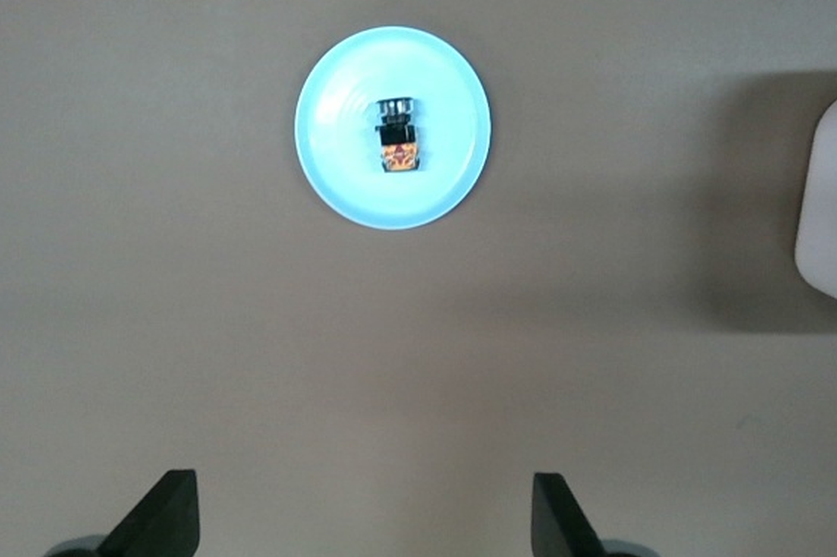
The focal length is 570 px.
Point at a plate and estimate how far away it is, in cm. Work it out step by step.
Position in the image: (387, 62)
Edges: (392, 27), (392, 229)
Size in pixels = 229 − 27 = 202 px
True size ≈ 18.7 cm
Distance = focal length × true size / size in pixels = 570 × 18.7 / 202 = 52.8 cm
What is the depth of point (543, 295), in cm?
59.1
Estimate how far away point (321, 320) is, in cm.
60.7
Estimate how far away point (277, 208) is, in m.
0.578
